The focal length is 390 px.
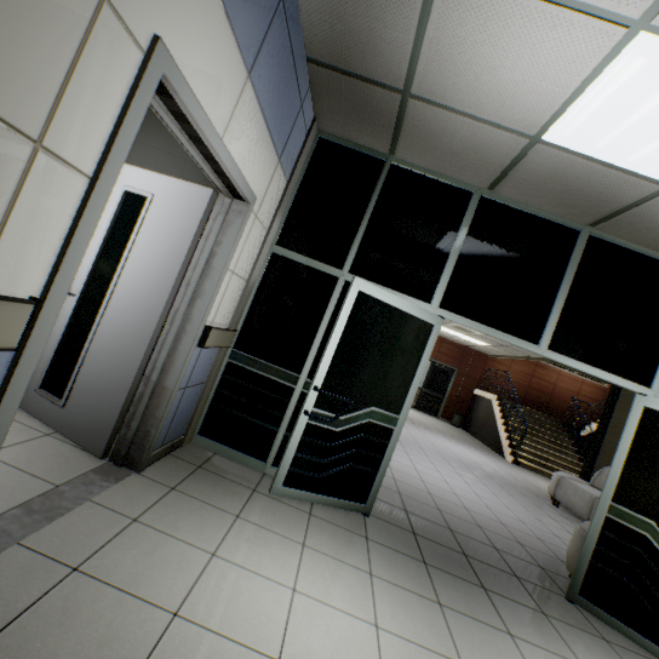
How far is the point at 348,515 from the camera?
349cm

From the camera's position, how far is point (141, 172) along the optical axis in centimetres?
301

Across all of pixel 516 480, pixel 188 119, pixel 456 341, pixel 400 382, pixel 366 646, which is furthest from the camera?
pixel 456 341

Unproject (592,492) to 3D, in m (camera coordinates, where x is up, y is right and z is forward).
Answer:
(-2.84, 4.61, 6.83)

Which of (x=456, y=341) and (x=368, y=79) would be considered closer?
(x=368, y=79)

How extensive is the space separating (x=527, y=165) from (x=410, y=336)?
171cm

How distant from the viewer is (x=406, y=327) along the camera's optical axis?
3580 millimetres

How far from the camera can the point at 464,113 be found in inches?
111

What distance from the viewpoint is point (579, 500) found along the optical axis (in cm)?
691

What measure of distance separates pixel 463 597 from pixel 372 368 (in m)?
1.82

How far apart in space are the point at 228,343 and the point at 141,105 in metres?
2.38

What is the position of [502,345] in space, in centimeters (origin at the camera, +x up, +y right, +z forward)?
(-51, 567, 1271)

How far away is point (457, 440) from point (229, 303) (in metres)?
10.3

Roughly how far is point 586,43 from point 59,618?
3.54 metres

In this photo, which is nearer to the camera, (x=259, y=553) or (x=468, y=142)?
(x=259, y=553)

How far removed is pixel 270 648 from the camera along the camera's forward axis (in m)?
1.78

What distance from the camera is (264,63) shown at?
7.50 feet

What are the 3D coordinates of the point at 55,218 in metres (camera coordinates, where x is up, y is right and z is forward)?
(0.38, -0.93, 1.30)

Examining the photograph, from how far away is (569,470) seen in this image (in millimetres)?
11899

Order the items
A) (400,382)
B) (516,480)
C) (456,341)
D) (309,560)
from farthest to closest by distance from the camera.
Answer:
(456,341)
(516,480)
(400,382)
(309,560)

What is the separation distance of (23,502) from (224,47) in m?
2.54

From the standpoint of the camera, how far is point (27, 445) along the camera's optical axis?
2602 millimetres

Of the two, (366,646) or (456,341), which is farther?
(456,341)
